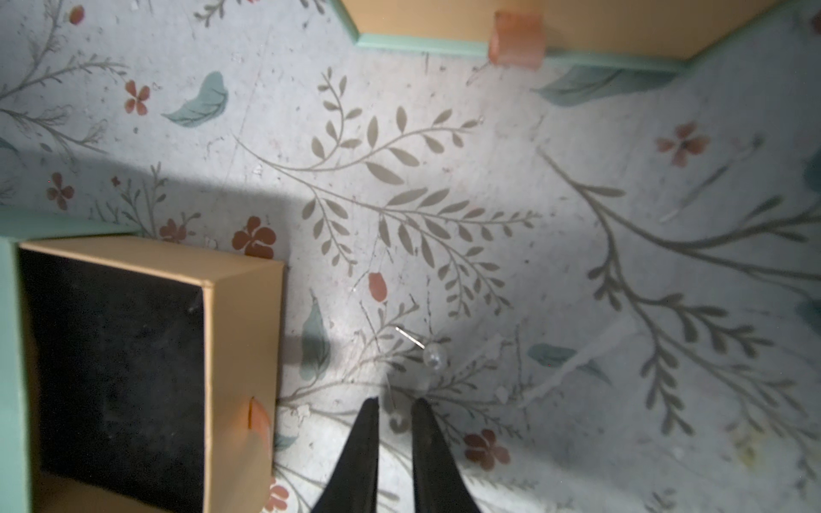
What distance is the drawer at (115,356) from the robot's fingertips? Report lengths in metres.
Answer: 0.098
For a student exercise: find the displacement, in the gripper frame, from the fingertips to the earrings at (396,417). Report lengths in metres. Use signs: + is right and down and forward.
Answer: -0.001, 0.007, 0.004
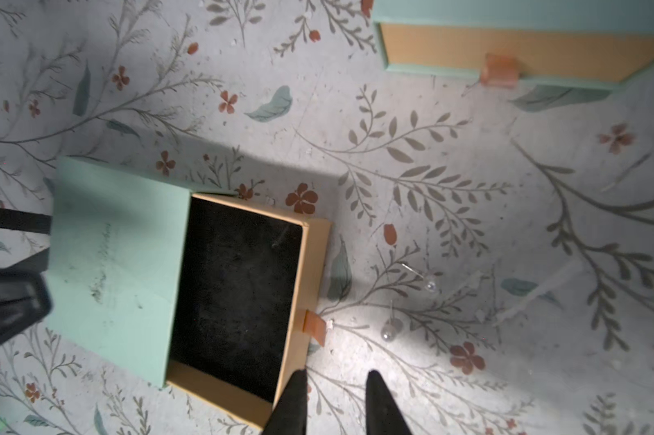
What distance is the tan drawer at (314,261) from the robot's fingertips? Report lengths in metres.
Answer: 0.049
